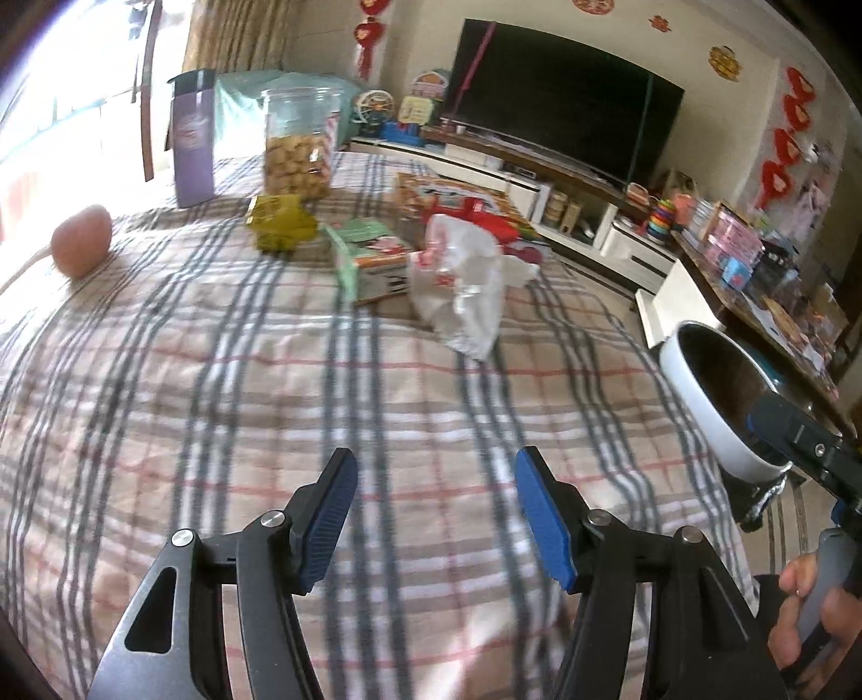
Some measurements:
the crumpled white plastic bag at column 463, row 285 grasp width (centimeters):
6.8
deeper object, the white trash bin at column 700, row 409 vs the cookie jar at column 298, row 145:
cookie jar
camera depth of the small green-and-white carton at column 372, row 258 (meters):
0.214
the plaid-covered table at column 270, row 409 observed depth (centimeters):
15.9
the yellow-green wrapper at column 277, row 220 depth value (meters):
0.240
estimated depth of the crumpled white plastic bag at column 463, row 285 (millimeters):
185
